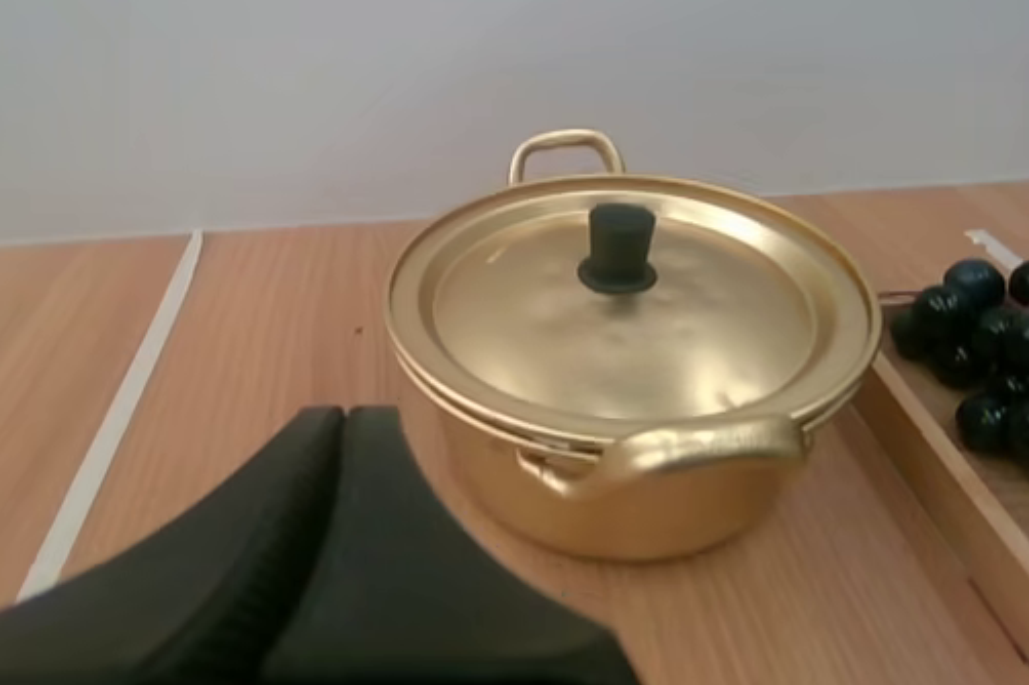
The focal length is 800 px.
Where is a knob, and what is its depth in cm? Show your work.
Pixel: (618, 247)
Edges: (618, 204), (618, 294)
Span in the image = 294 - 204 = 90 px
Physical span ≈ 3.2 cm
Depth = focal length · physical span / span in the image = 800 · 3.2 / 90 = 28.4 cm
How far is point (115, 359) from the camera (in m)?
0.396
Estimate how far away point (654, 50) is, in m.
0.457
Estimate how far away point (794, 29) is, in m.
0.452
